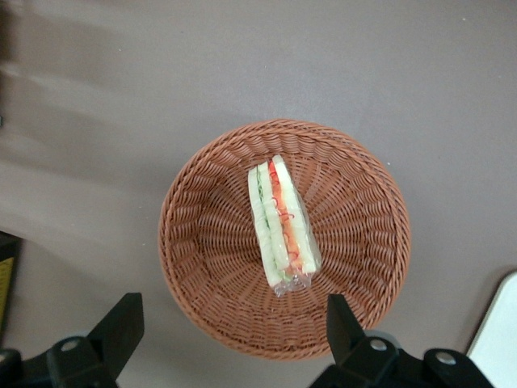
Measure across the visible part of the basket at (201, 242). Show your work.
Physical size ≈ 29.2 cm
Edges: (175, 300), (391, 177)
Apparent size = √((391 - 175)² + (300 - 177)²) = 249 px
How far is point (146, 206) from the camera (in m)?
0.425
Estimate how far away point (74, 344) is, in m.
0.105
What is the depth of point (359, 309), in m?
0.385
